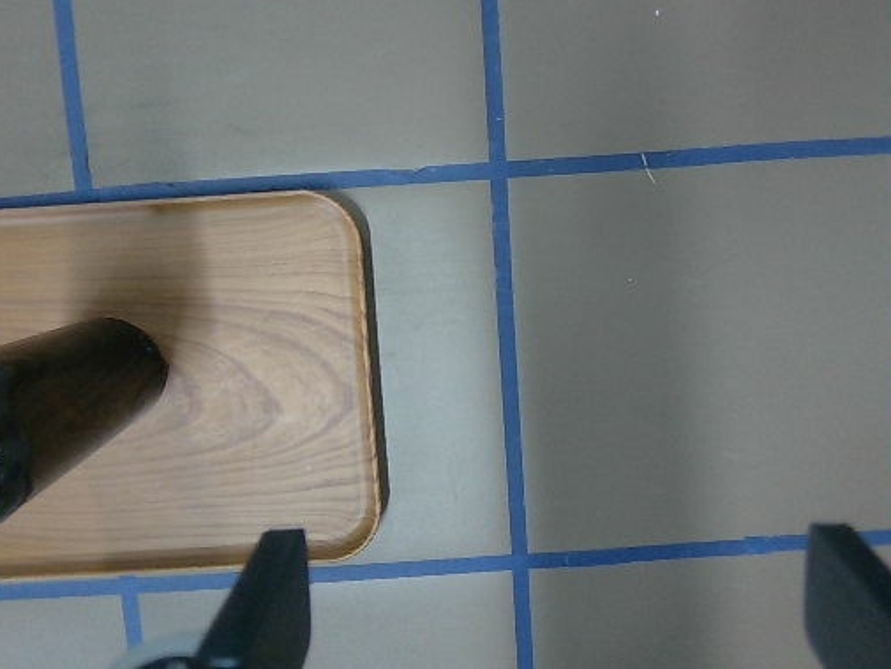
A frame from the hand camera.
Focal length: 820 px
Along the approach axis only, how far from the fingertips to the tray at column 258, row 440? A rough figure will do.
About 32 cm, forward only.
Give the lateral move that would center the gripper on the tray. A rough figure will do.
Looks like 15 cm to the left.
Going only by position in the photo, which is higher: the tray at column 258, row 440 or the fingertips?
In the photo, the tray at column 258, row 440 appears higher than the fingertips.
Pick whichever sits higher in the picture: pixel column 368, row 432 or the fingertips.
In the picture, pixel column 368, row 432 appears higher than the fingertips.
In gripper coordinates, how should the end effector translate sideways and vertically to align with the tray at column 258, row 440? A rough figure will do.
The gripper should go 15 cm to the left and 9 cm down.
